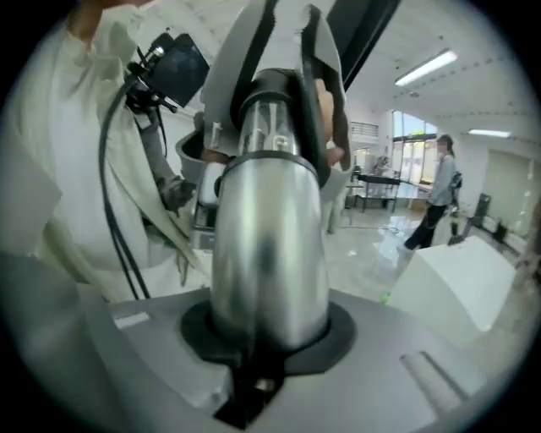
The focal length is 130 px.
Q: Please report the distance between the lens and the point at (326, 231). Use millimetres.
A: Maybe 1852 millimetres.
